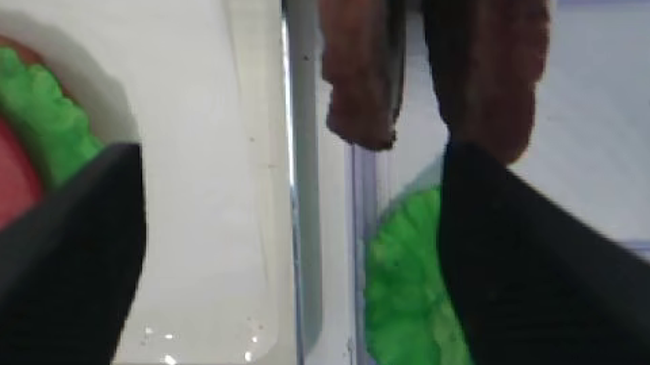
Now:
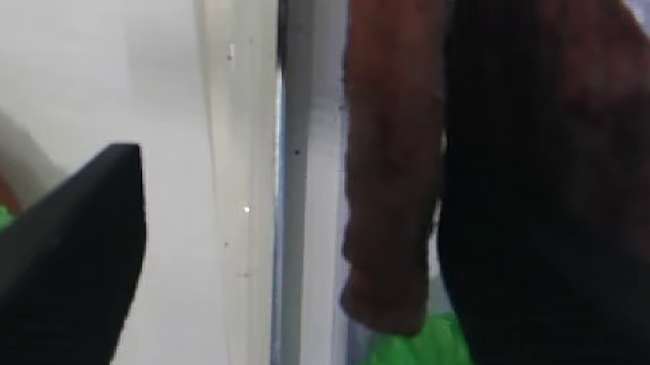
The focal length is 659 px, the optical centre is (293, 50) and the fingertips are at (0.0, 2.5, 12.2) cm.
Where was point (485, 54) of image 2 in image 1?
out of view
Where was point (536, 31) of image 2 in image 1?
out of view
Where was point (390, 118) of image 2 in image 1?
out of view
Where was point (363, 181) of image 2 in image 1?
[328, 10]
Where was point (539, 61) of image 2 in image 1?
out of view
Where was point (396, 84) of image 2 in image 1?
out of view
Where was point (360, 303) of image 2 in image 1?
[338, 118]
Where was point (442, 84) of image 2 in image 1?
out of view
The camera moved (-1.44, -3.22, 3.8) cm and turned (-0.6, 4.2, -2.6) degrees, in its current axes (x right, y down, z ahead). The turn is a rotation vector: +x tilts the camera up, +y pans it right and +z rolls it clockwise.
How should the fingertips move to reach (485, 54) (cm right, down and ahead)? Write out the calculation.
Match in image 1: out of view, so can't triangulate
Depth ~ 14.4 cm
Right of the camera = (x - centre x) * depth / focal length = (485 - 293) * 14.4 / 659 = 4.2 cm
Down from the camera = (y - centre y) * depth / focal length = (54 - 50) * 14.4 / 659 = 0.1 cm
Offset = (right, down, depth) - fingertips = (4.2, 0.1, 14.4) - (0.0, 2.5, 12.2) = (4.2, -2.4, 2.2) cm
Would the fingertips close on that exact spot? no
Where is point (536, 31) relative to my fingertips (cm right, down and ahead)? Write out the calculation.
Match in image 1: out of view, so can't triangulate
Depth ~ 11.4 cm
Right of the camera = (x - centre x) * depth / focal length = (536 - 293) * 11.4 / 659 = 4.2 cm
Down from the camera = (y - centre y) * depth / focal length = (31 - 50) * 11.4 / 659 = -0.3 cm
Offset = (right, down, depth) - fingertips = (4.2, -0.3, 11.4) - (0.0, 2.5, 12.2) = (4.2, -2.8, -0.8) cm
Would the fingertips close on that exact spot? no
